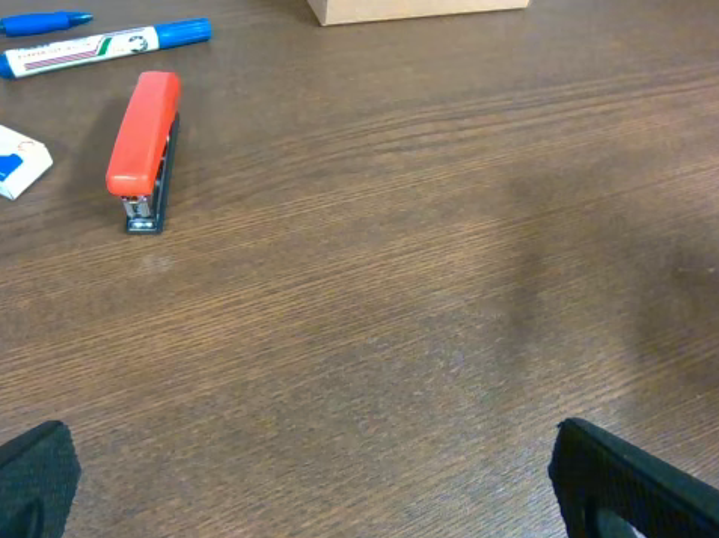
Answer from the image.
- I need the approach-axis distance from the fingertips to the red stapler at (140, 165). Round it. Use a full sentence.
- The approach-axis offset between the TCP and the red stapler at (140, 165) is 15 cm.
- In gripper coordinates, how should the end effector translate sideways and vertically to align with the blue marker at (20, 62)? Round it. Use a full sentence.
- It's 18 cm left and 6 cm up in the gripper's frame.
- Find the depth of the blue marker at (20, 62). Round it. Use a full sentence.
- Looking through the camera, the blue marker at (20, 62) is about 30 cm away.
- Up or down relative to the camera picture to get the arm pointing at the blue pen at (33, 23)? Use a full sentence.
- The gripper, to aim squarely at the blue pen at (33, 23), must move in the image up.
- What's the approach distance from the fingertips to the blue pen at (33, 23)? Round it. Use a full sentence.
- The approach-axis offset between the TCP and the blue pen at (33, 23) is 30 cm.
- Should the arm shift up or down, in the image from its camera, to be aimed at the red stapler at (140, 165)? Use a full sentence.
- Aiming the end effector at the red stapler at (140, 165) requires, in the camera image, a move up.
